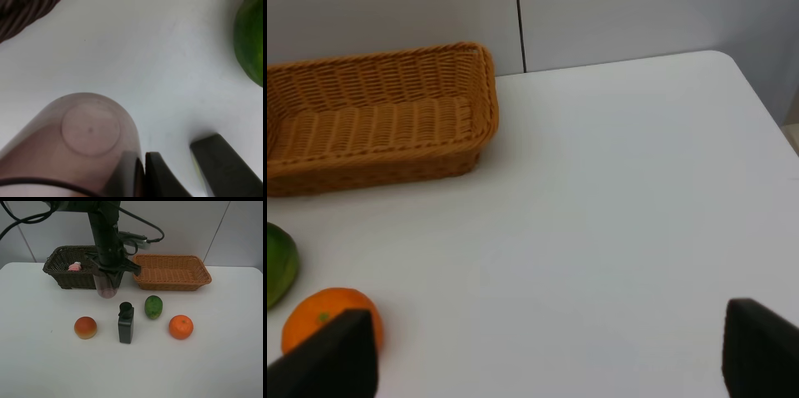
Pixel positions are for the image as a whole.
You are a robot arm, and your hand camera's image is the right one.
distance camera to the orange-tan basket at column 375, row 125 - 61.9 centimeters
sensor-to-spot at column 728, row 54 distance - 67.9 centimeters
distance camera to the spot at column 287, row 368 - 9.0 centimeters
